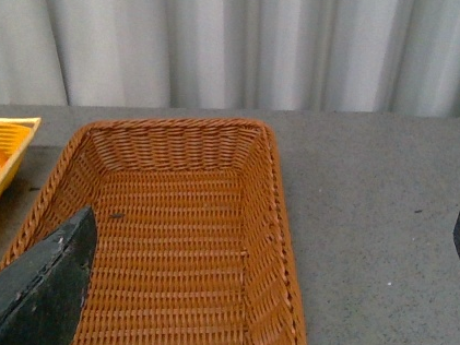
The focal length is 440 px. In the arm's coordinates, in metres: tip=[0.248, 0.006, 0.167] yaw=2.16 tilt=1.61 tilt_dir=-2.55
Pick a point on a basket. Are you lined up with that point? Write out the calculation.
Basket: pixel (195, 295)
Spot straight below the gripper: below the image
Offset right in the image ≈ -0.047 m
Offset up in the image ≈ 0.201 m
Image right, in the arm's axes = (cos(yaw), sin(yaw)) = (cos(2.16), sin(2.16)) = (-0.556, 0.831)
Image up, in the arm's axes = (-sin(yaw), cos(yaw)) = (-0.831, -0.556)
Move = offset right × image right + offset up × image up = -0.047 × (-0.556, 0.831) + 0.201 × (-0.831, -0.556) = (-0.141, -0.151) m
New position = tip + move = (0.248, 0.006) + (-0.141, -0.151) = (0.107, -0.145) m
Length of the move = √((-0.141)² + (-0.151)²) = 0.207 m
Lined up (within 0.02 m)? 0.207 ≥ 0.02, so no
